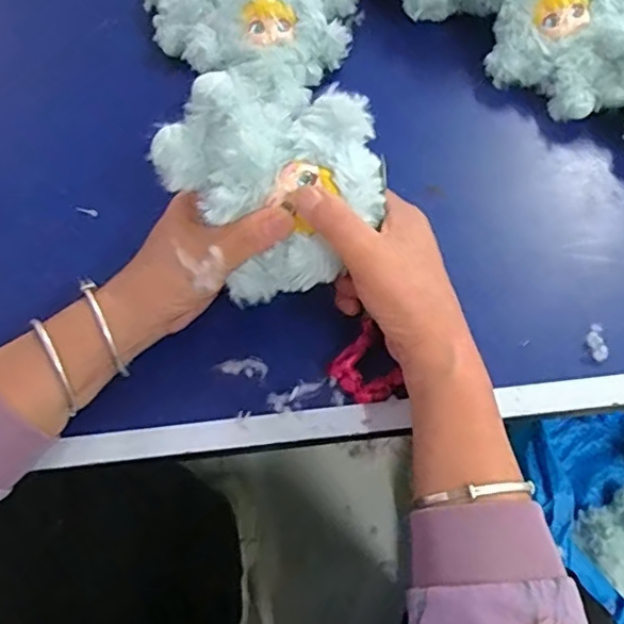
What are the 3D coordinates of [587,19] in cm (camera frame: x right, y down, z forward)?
(22.5, -23.8, 45.8)

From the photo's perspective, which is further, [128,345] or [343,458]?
[343,458]

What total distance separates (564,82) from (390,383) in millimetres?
283

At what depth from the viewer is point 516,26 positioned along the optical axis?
46.9cm

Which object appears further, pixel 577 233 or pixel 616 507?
pixel 616 507

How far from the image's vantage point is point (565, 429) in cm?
87.3

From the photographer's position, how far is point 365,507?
0.88 metres

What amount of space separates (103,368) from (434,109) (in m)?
0.33

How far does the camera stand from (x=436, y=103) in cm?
48.9

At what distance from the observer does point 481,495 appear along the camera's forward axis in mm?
311

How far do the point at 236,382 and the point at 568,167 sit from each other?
30.6cm

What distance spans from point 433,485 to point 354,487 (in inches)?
23.06

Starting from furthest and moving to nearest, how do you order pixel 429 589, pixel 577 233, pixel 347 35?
pixel 347 35 → pixel 577 233 → pixel 429 589

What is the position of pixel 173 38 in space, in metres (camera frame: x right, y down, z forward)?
(-0.126, -0.251, 0.539)

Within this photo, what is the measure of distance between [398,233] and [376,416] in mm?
121

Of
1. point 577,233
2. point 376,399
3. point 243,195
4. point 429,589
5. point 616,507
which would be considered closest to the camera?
point 429,589

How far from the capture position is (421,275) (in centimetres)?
33.2

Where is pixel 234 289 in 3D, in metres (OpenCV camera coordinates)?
(-0.047, -0.015, 0.376)

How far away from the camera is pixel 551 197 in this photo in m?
0.45

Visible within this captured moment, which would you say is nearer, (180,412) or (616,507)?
(180,412)

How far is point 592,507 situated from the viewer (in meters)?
0.81

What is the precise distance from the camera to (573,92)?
44.9 centimetres

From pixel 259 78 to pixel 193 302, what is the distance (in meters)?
0.21
